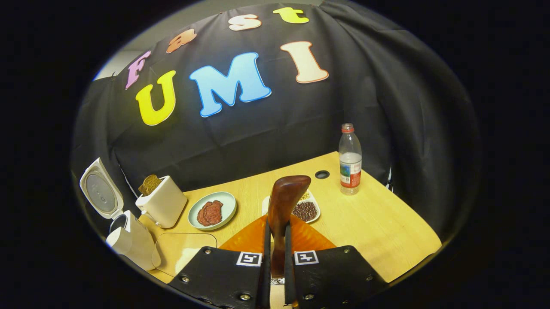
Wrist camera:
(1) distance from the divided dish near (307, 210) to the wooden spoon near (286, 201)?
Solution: 273 mm
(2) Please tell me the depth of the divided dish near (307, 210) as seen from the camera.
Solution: 332 mm
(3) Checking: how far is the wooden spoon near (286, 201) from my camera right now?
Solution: 99 mm
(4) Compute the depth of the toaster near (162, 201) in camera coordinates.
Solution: 359 mm
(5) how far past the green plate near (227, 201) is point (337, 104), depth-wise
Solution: 153 mm
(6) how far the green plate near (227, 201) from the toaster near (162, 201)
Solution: 269 mm
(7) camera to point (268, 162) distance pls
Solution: 721 mm
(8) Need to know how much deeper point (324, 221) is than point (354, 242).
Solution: 91 mm
